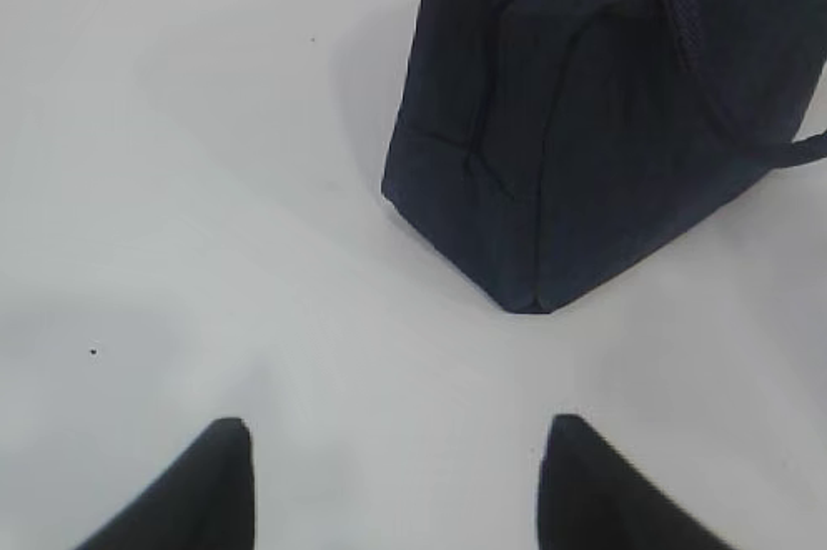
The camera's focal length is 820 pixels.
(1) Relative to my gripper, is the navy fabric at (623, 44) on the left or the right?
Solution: Right
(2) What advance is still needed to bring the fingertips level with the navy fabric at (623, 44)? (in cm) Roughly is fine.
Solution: Approximately 25 cm
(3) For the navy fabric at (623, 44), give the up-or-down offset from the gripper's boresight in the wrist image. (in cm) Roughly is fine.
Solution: 4 cm up
